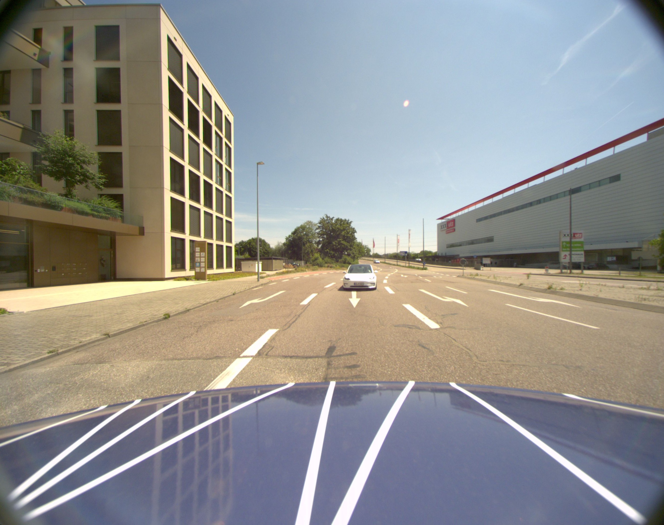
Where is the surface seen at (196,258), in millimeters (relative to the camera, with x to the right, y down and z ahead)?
(-12166, -582, 20705)

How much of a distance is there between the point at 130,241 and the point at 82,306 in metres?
13.0

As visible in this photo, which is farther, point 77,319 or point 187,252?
point 187,252

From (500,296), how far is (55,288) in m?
25.6

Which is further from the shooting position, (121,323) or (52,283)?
(52,283)

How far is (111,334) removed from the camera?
235 inches

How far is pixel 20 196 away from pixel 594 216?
3813 inches

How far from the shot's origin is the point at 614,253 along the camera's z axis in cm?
5607

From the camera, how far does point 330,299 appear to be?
10641mm

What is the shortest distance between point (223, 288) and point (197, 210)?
538 inches

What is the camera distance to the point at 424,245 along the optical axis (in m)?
52.3

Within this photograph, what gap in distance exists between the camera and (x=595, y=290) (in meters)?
11.0

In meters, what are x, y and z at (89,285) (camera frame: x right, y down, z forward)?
(-17.57, 1.48, 16.78)

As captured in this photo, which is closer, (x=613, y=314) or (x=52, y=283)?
(x=613, y=314)

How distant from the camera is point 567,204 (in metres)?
67.2

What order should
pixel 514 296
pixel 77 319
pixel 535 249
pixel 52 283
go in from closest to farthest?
pixel 77 319 → pixel 514 296 → pixel 52 283 → pixel 535 249

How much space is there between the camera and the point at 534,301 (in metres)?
9.27

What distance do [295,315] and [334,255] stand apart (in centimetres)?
5213

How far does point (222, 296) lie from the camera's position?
12.1 m

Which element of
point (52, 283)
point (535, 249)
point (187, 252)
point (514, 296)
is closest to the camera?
point (514, 296)

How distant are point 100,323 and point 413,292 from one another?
1234 cm

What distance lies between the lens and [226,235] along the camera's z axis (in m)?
31.3

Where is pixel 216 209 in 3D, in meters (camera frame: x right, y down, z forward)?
(-14.35, -6.73, 28.50)
